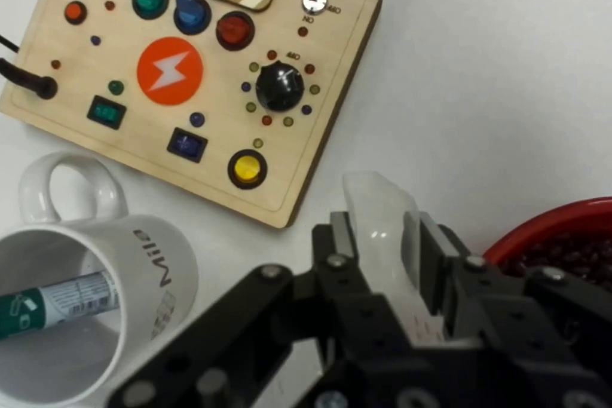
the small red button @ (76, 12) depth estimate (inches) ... 10
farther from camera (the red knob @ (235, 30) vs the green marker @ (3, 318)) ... red knob
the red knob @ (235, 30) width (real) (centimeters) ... 2
